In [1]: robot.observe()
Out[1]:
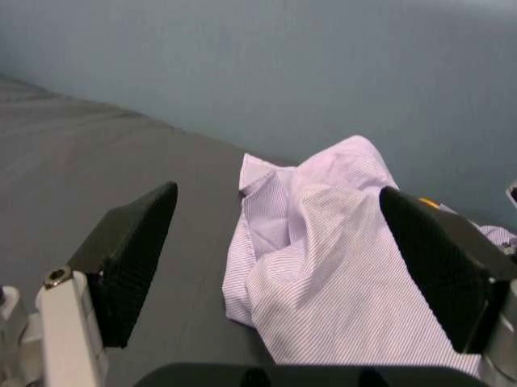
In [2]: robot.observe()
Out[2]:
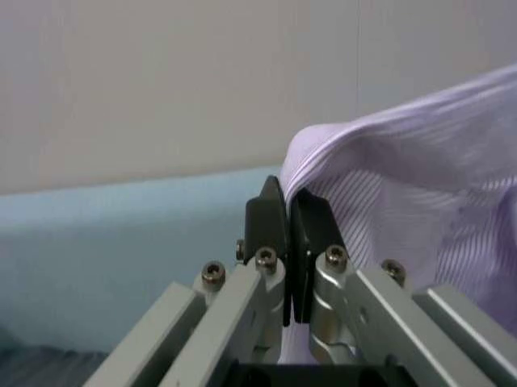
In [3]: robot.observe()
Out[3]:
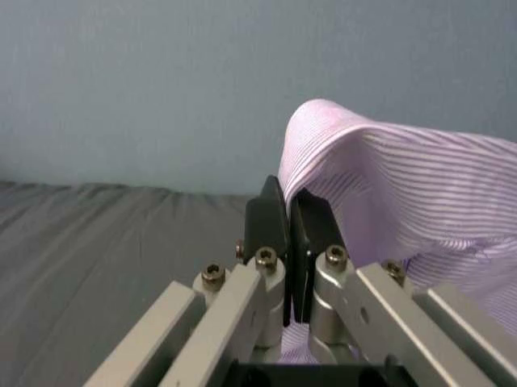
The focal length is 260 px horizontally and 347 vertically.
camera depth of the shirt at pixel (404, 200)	12.0 cm
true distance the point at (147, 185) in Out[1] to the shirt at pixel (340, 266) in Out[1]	32.0 cm
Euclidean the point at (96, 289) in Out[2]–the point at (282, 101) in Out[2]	60.4 cm
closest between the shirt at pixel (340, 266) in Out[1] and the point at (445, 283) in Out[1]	the point at (445, 283) in Out[1]
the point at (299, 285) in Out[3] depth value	10.3 cm
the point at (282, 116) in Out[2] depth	59.6 cm
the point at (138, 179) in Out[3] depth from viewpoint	57.1 cm
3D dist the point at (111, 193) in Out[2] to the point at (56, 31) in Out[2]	29.2 cm
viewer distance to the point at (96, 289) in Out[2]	70.2 cm
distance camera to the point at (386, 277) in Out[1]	29.3 cm
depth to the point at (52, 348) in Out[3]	34.1 cm
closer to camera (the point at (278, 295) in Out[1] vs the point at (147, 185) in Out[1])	the point at (278, 295) in Out[1]
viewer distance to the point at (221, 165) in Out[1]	56.1 cm
